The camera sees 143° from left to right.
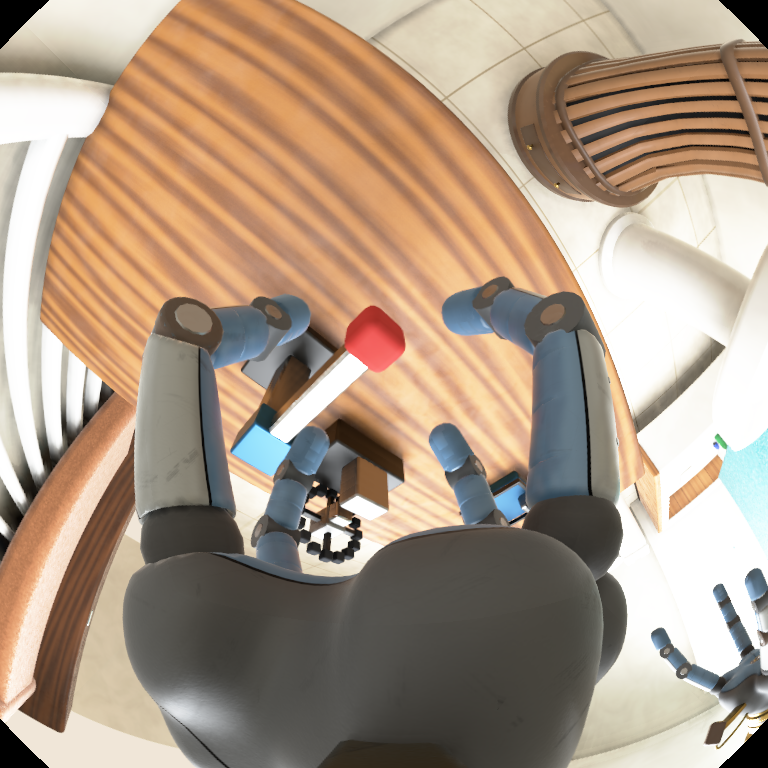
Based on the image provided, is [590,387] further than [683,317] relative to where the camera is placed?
No

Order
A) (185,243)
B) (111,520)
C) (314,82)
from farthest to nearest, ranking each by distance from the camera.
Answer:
(111,520) → (185,243) → (314,82)

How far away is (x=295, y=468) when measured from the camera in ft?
0.57

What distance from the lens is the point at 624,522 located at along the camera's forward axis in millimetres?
2018

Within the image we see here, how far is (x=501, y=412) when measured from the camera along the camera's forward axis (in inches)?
17.83

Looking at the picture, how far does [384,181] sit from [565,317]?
0.909 feet

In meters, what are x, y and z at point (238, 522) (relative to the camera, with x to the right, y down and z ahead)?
(-1.229, 1.170, 2.211)

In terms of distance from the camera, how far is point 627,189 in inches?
25.20

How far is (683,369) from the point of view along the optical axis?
57.34 inches

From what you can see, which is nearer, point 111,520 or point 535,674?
point 535,674

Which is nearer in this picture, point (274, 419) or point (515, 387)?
point (274, 419)

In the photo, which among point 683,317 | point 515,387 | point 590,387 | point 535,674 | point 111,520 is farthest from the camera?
point 111,520

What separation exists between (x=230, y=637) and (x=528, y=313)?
11.0 centimetres

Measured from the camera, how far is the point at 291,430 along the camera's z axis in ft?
0.81

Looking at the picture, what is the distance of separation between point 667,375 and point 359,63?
2.38 metres

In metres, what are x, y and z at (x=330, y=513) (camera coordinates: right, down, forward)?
(-0.076, 0.185, 0.408)

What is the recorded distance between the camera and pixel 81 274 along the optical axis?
0.28 m

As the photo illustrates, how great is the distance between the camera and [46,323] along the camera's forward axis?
314 mm

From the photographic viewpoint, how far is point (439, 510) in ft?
1.98

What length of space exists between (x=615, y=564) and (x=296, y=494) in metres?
3.38

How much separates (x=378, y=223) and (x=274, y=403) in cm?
21.6

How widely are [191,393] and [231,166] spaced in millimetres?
325

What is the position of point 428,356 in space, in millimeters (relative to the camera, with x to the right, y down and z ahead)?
(58, -36, 393)
